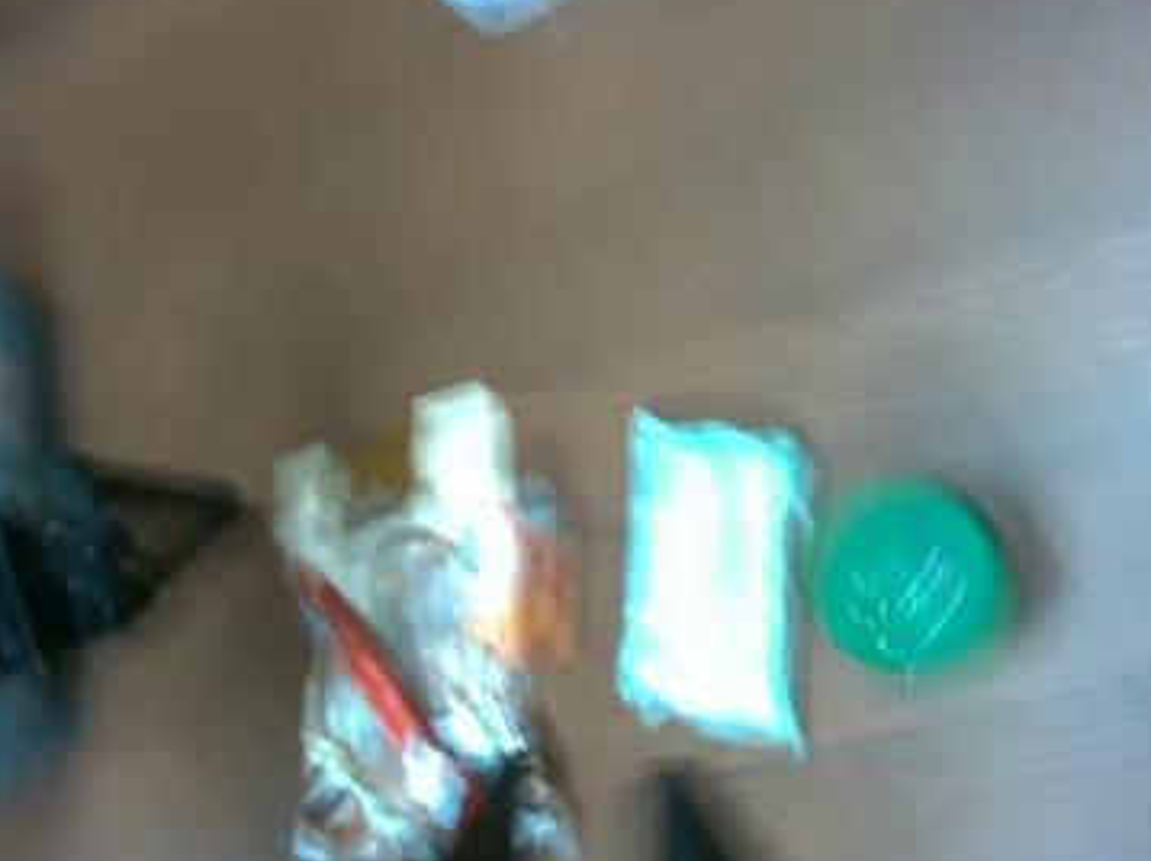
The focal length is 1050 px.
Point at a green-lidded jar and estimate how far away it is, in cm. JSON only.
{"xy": [911, 573], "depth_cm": 34.7}
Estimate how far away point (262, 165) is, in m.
0.656
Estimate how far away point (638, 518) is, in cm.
49.7
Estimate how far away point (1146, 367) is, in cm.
38.9
